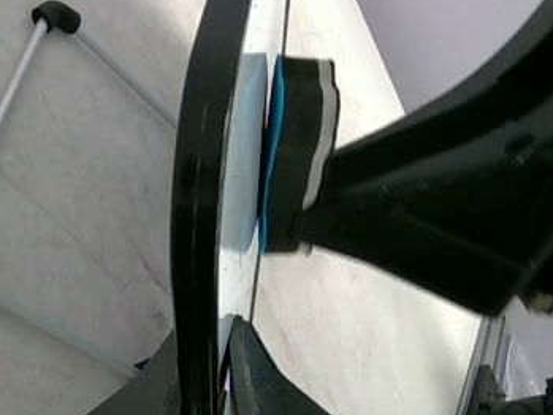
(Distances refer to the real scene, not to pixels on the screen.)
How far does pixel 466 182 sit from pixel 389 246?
0.035 metres

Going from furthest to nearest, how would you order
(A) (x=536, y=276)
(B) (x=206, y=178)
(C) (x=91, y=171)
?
(C) (x=91, y=171) > (A) (x=536, y=276) > (B) (x=206, y=178)

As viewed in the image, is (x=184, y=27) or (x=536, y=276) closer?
(x=536, y=276)

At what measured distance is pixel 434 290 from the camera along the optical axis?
0.233 metres

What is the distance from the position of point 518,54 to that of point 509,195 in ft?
0.189

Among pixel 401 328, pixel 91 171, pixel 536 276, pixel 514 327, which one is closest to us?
pixel 536 276

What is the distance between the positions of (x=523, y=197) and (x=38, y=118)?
0.627 feet

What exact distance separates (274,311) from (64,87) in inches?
6.97

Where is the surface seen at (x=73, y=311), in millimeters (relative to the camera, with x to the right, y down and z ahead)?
(-80, 41, 238)

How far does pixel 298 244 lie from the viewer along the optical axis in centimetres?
23.4

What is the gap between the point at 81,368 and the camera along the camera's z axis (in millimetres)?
230

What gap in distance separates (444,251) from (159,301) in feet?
0.426

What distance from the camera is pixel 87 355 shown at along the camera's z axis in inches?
9.24

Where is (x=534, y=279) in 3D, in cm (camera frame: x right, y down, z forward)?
(9.1, 2.6, 22.8)

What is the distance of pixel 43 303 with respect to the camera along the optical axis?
0.742 feet

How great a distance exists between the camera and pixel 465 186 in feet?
0.703

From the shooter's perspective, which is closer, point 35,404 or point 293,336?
point 35,404

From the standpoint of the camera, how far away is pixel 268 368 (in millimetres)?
109

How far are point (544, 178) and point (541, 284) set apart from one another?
0.138 ft

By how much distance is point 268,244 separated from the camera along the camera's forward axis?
232 mm

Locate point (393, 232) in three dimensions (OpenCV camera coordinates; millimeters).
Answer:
(41, 9, 226)

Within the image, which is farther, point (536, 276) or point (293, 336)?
point (293, 336)

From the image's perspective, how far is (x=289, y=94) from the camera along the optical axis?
20.4 cm
